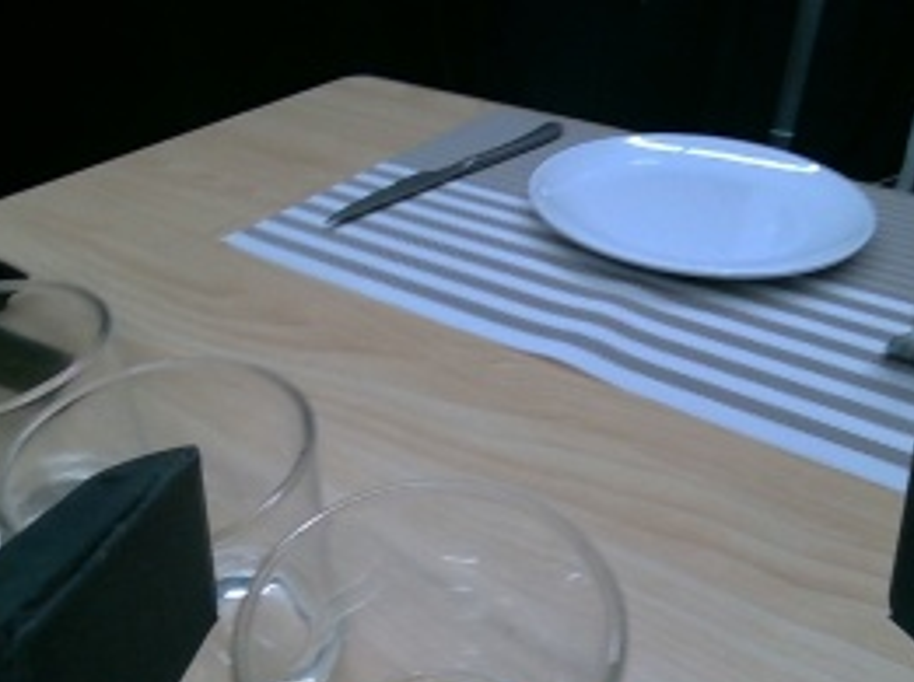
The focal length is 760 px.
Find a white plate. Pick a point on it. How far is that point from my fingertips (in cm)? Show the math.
Where the fingertips would meet: pixel (545, 478), depth ≈ 11.2 cm
White plate: pixel (716, 208), depth ≈ 47.4 cm
Ahead = object depth - fingertip depth = 47.4 - 11.2 = 36.2 cm
Right of the fingertips ≈ 13.6 cm
Down from the fingertips ≈ -14.2 cm
Total distance = sqrt(ahead^2 + right^2 + down^2) = sqrt(36.2^2 + 13.6^2 + (-14.2)^2) = 41.2 cm
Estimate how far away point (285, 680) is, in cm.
16.5
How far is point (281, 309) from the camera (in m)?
0.390
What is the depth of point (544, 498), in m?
0.285
